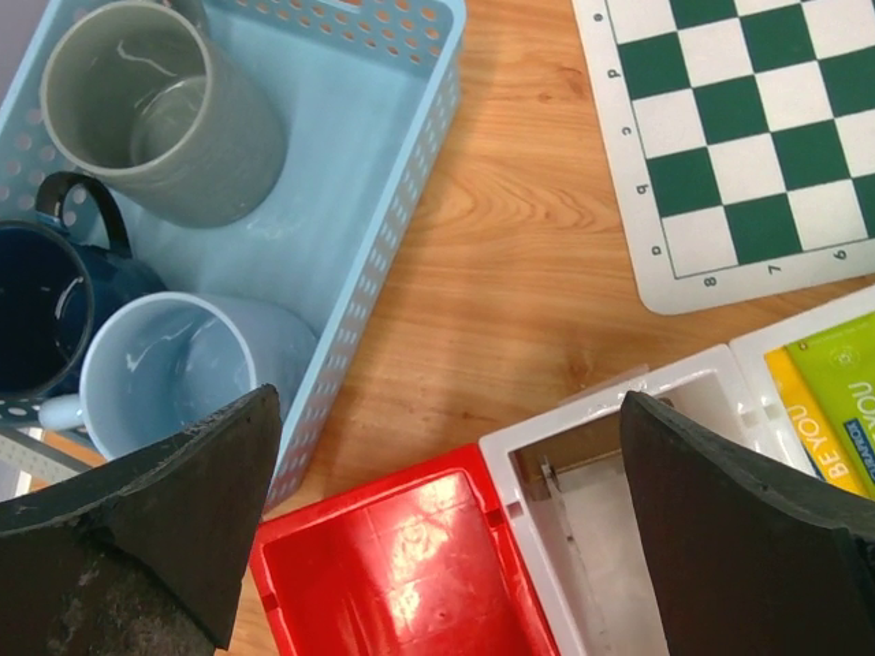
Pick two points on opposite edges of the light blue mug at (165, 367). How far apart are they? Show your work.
True span ~ 11.6 cm
Edge pixels: (81, 388), (312, 333)
Span in pixels = sqrt((312 - 81)**2 + (388 - 333)**2) = 237 px
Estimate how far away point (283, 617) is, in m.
0.267
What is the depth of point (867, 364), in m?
0.296
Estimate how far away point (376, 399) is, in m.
0.353
